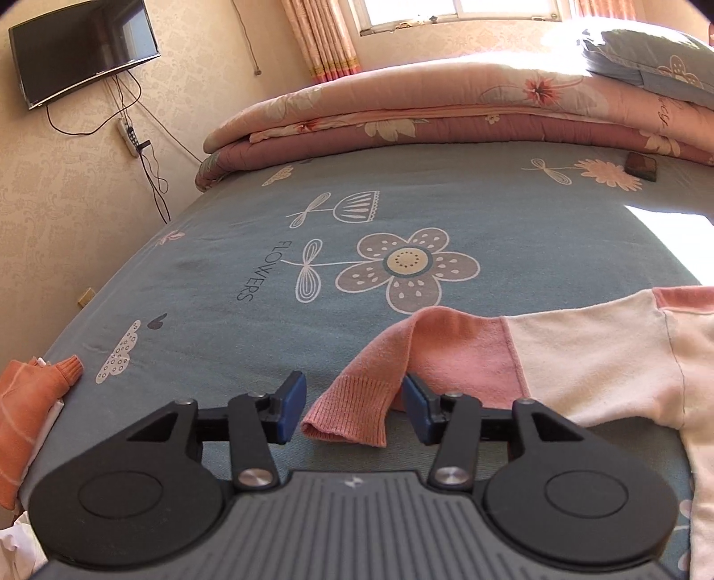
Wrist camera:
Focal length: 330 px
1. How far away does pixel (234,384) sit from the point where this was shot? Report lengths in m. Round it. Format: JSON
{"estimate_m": 0.34}
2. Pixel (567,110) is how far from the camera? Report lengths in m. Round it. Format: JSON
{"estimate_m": 0.55}
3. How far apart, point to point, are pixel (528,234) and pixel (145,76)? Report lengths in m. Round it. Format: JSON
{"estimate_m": 1.77}
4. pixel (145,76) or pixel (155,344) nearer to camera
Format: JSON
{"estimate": "pixel (155,344)"}
